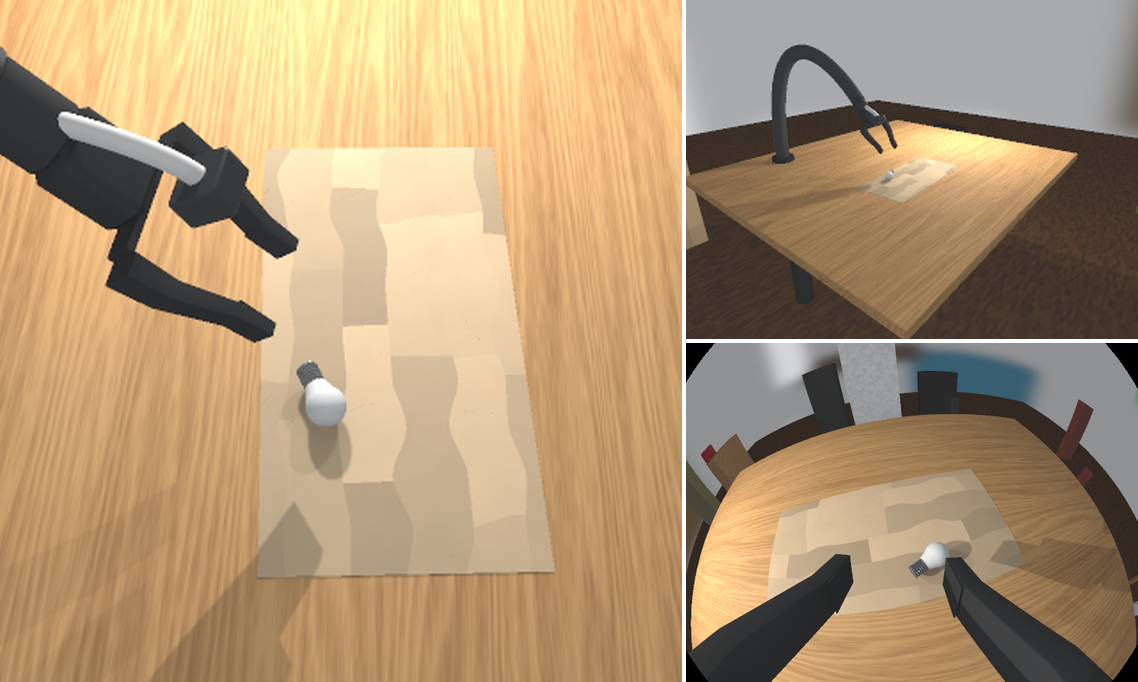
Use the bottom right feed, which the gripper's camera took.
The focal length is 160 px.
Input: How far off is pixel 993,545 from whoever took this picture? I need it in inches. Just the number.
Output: 7.9
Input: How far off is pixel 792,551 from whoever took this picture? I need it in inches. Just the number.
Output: 8.2
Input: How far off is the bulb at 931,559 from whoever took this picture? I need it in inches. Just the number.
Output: 6.8
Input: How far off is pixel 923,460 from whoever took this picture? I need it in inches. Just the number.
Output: 12.5
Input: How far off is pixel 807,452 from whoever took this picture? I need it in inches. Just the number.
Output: 15.4
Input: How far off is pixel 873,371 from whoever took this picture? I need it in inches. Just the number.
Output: 59.4
